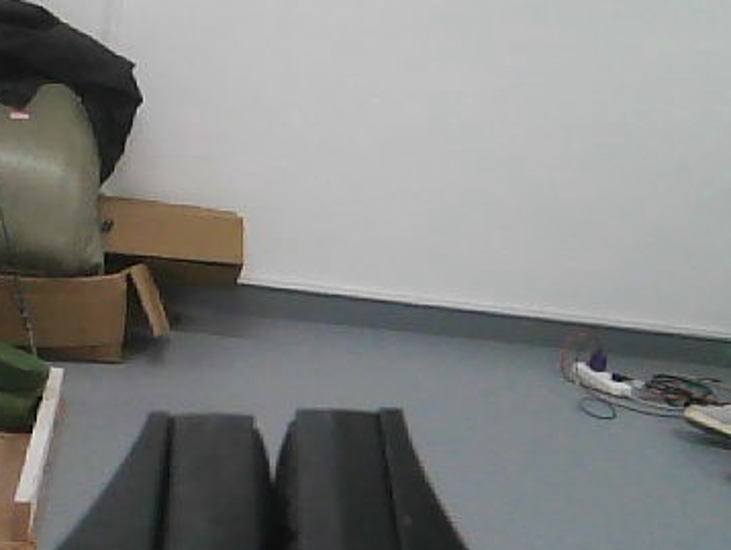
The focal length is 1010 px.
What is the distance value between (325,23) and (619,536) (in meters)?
1.709

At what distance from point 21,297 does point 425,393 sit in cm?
116.1

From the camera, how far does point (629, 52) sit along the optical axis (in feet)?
10.870

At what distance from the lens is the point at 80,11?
2.958m

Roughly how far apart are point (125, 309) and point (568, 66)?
64.02 inches

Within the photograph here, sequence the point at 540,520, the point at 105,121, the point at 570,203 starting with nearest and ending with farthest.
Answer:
the point at 540,520
the point at 105,121
the point at 570,203

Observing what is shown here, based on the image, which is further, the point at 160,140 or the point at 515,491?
the point at 160,140

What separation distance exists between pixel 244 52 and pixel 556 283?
1.323 metres

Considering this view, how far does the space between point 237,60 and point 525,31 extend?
919 mm

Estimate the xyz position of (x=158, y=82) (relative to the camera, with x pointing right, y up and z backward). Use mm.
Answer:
(-641, 596, -3059)

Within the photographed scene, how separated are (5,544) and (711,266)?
2.630 metres

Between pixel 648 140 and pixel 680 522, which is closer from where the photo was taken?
pixel 680 522

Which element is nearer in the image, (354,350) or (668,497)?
(668,497)

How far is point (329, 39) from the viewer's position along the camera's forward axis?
3.118 meters

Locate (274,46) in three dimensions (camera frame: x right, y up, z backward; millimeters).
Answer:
(-281, 713, -3093)

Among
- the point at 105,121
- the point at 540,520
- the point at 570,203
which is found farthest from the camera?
the point at 570,203

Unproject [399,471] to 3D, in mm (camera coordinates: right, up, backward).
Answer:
(3, -19, -102)

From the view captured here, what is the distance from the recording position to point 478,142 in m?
3.307

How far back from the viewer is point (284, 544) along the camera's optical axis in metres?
0.092

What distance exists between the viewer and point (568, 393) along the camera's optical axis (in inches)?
123.89

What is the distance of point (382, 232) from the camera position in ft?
10.966

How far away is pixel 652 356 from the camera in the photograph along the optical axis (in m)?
3.647

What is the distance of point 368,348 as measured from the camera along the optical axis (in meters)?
3.208
